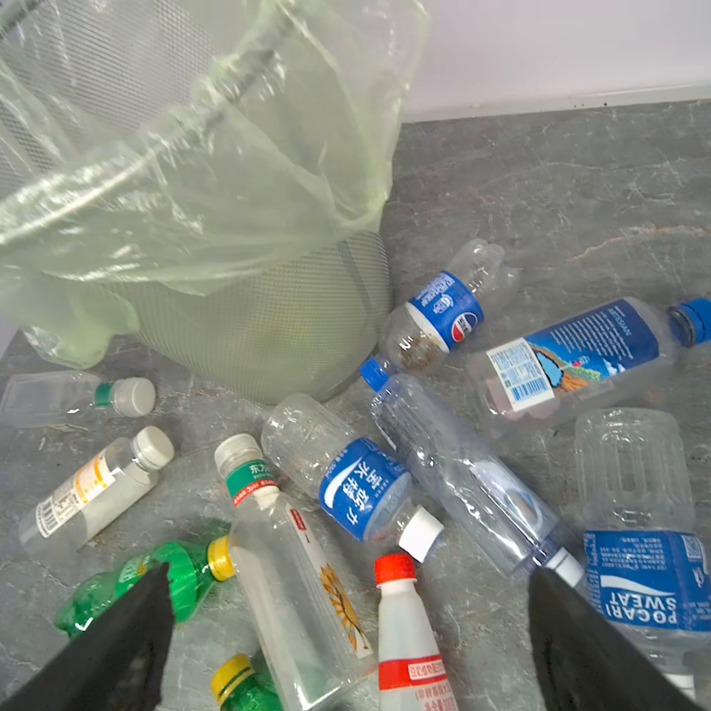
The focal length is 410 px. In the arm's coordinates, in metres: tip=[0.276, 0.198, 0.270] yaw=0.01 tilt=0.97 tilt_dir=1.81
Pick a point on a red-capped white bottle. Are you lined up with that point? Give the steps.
Red-capped white bottle: pixel (417, 703)
Spot straight below the gripper: (453, 581)
Error right in the picture ≈ -0.025 m
Error up in the picture ≈ -0.063 m
Picture right, in the arm's axes = (cos(yaw), sin(yaw)) = (cos(0.01), sin(0.01)) = (1.000, 0.010)
Picture up, in the arm's axes = (-sin(yaw), cos(yaw)) = (-0.010, 1.000)
Move = error right * picture right + error up * picture up = -0.025 * (1.000, 0.010) + (-0.063) * (-0.010, 1.000) = (-0.024, -0.063) m
Goal = tip + move = (0.276, 0.198) + (-0.024, -0.063) = (0.252, 0.135) m
Length of the move = sqrt((-0.024)^2 + (-0.063)^2) = 0.067 m
Lined up (within 0.02 m)? 0.067 >= 0.02, so no
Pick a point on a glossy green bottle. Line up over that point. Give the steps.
Glossy green bottle: pixel (200, 567)
Spot straight below the gripper: (453, 581)
Error right in the picture ≈ -0.204 m
Error up in the picture ≈ 0.011 m
Picture right, in the arm's axes = (cos(yaw), sin(yaw)) = (cos(0.01), sin(0.01)) = (1.000, 0.010)
Picture up, in the arm's axes = (-sin(yaw), cos(yaw)) = (-0.010, 1.000)
Move = error right * picture right + error up * picture up = -0.204 * (1.000, 0.010) + 0.011 * (-0.010, 1.000) = (-0.204, 0.009) m
Goal = tip + move = (0.276, 0.198) + (-0.204, 0.009) = (0.072, 0.207) m
Length of the move = sqrt((-0.204)^2 + 0.009^2) = 0.204 m
Lined up before moving (within 0.02 m)? 0.204 >= 0.02, so no
